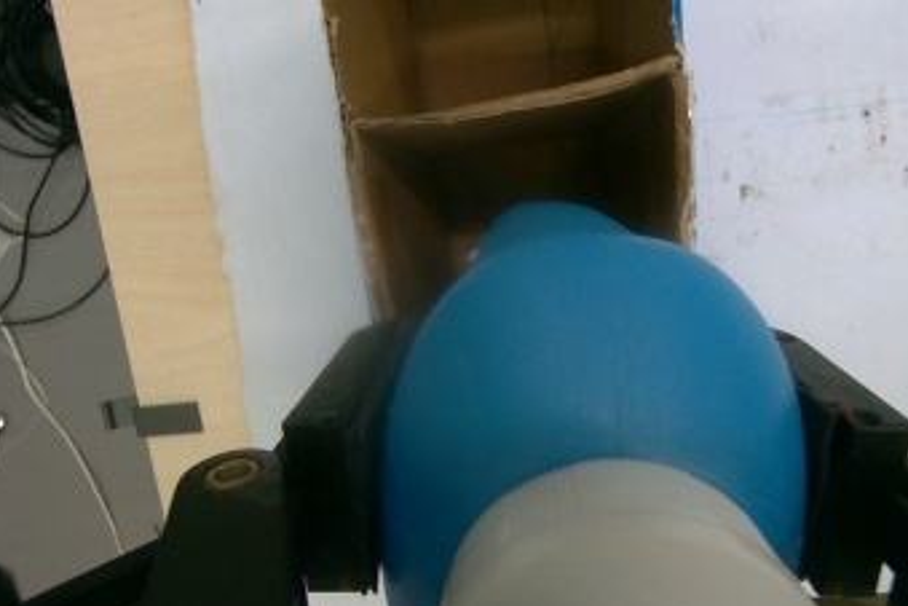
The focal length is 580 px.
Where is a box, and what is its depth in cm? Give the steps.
Pixel: (512, 100)
Edge pixels: (349, 161), (686, 112)
Size in the image = sqrt((686 - 349)^2 + (161 - 112)^2) = 341 px
Real size: about 9.9 cm
Distance = focal length * real size / size in the image = 580 * 9.9 / 341 = 16.8 cm
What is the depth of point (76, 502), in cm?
113.9
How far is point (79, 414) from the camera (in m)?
1.104
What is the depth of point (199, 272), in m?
0.367
